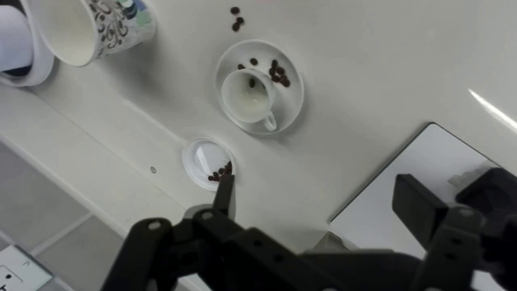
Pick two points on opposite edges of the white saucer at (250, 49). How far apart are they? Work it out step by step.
Physical span ≈ 12.5 cm
Edges: (228, 49), (288, 126)
Span in pixels = √((288 − 228)² + (126 − 49)²) = 98 px
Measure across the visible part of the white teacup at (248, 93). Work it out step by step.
Physical span ≈ 7.2 cm
Edges: (248, 68), (249, 123)
Span in pixels = √((249 − 248)² + (123 − 68)²) = 55 px
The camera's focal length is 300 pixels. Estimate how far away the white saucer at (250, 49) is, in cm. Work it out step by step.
Depth = focal length × physical span ÷ span in pixels = 300 × 12.5 ÷ 98 = 38.3 cm
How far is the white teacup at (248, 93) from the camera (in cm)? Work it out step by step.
Depth = focal length × physical span ÷ span in pixels = 300 × 7.2 ÷ 55 = 39.3 cm
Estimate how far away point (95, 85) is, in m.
0.503
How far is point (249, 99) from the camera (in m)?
0.399
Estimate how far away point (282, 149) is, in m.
0.422
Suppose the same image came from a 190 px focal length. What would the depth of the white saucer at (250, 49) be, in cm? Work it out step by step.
Depth = focal length × physical span ÷ span in pixels = 190 × 12.5 ÷ 98 = 24.2 cm
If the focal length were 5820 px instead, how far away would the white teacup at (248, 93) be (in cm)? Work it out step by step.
Depth = focal length × physical span ÷ span in pixels = 5820 × 7.2 ÷ 55 = 761.9 cm
